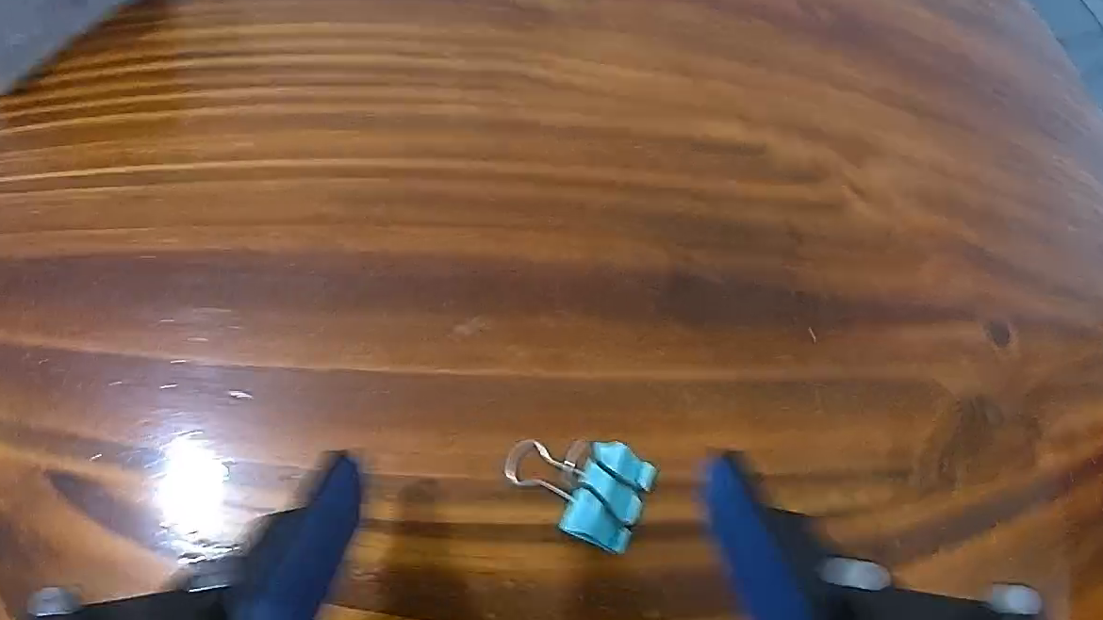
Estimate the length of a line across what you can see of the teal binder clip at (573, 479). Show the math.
True size: about 3.9 cm
Endpoints: (510, 452), (642, 509)
Size in pixels = sqrt((642 - 510)^2 + (509 - 452)^2) = 144 px
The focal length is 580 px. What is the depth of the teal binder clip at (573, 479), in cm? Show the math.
Depth = focal length * true size / size in pixels = 580 * 3.9 / 144 = 15.7 cm
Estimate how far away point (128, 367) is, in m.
0.143
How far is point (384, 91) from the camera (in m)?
0.199
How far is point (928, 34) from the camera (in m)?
0.311
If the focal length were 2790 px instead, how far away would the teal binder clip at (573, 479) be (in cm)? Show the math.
Depth = focal length * true size / size in pixels = 2790 * 3.9 / 144 = 75.6 cm
